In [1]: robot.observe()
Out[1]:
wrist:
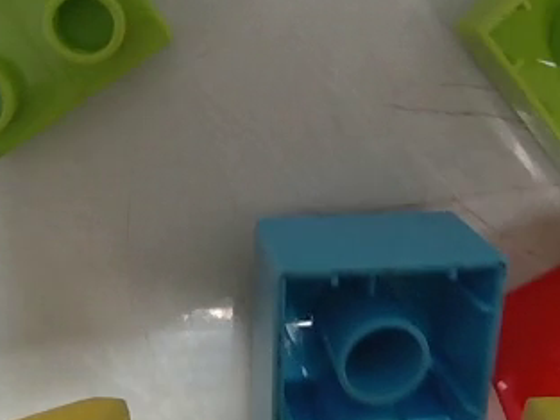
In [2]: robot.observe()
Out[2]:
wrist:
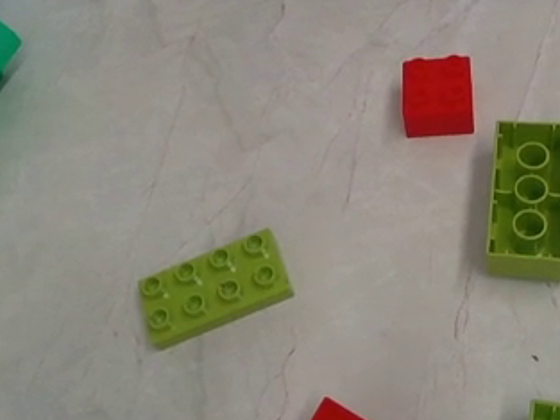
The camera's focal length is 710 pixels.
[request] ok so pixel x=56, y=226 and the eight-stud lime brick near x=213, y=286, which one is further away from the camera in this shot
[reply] Pixel x=56, y=226.
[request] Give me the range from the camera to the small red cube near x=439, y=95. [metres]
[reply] 0.313m.
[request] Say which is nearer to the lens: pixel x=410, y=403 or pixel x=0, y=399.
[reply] Pixel x=410, y=403.
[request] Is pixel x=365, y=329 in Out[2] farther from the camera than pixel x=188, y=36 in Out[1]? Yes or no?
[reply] Yes.
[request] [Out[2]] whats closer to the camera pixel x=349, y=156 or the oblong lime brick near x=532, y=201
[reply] The oblong lime brick near x=532, y=201.
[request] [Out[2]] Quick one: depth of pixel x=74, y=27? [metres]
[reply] 0.427m.
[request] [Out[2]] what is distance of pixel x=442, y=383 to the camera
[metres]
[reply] 0.271m.
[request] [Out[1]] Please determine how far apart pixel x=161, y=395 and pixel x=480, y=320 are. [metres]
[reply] 0.054m.
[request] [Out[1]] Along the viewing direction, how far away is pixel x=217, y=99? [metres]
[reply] 0.103m.
